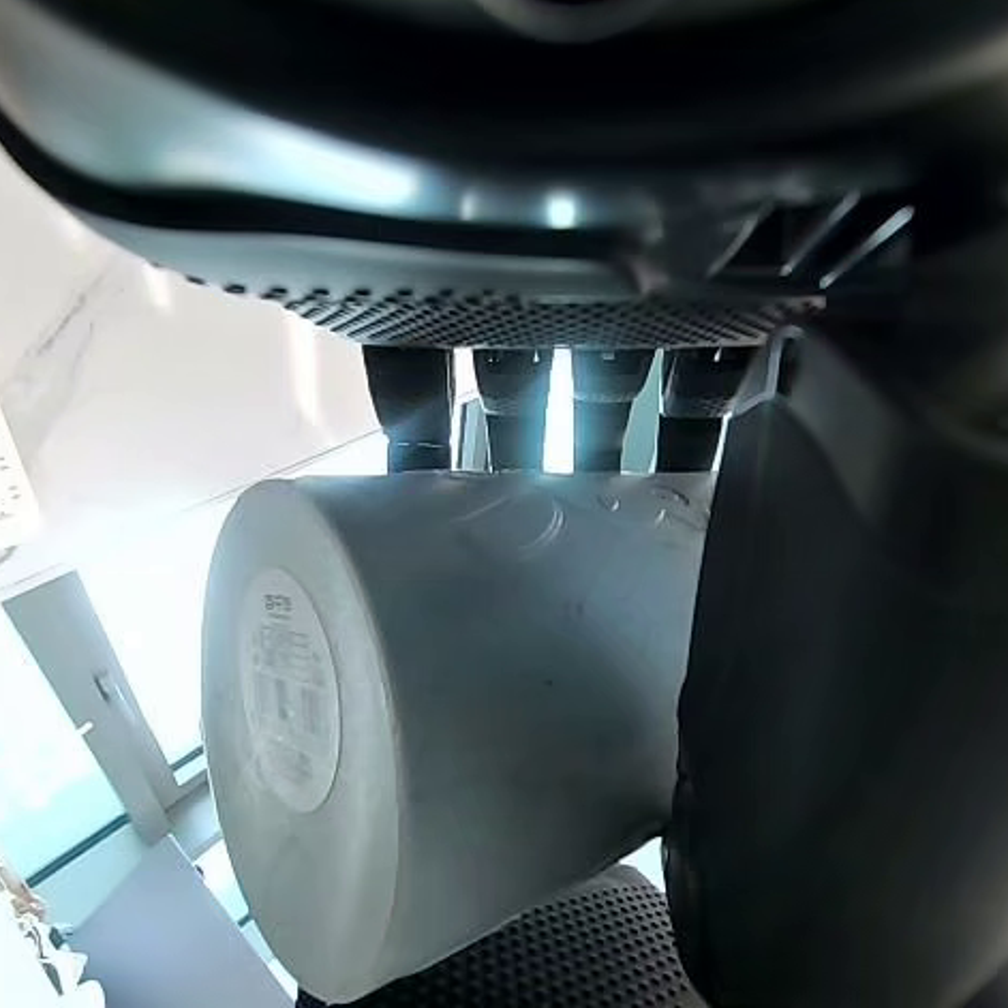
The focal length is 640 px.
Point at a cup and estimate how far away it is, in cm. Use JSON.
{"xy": [435, 711], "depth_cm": 7.3}
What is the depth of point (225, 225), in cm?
5.4
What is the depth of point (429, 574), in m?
0.079
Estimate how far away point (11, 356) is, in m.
0.650
